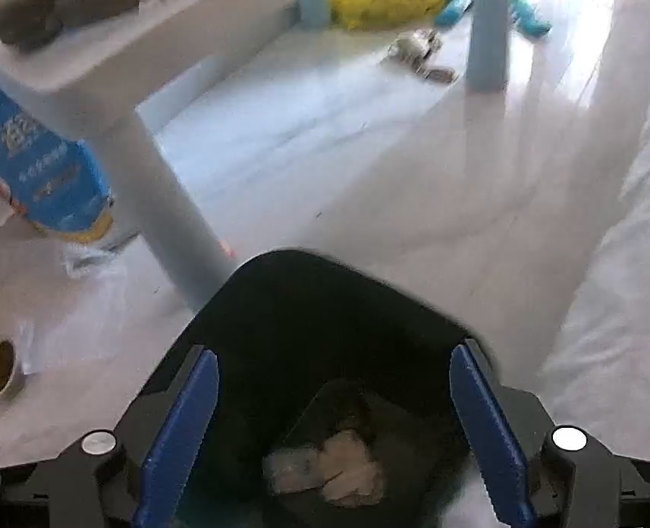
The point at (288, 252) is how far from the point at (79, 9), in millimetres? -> 245 mm
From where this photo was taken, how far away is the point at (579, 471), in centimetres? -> 6.5 cm
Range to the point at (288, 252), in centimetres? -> 36.2 cm
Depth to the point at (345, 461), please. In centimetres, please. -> 47.8 cm
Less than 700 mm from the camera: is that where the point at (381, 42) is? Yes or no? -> no
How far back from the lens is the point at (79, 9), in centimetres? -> 26.0 cm
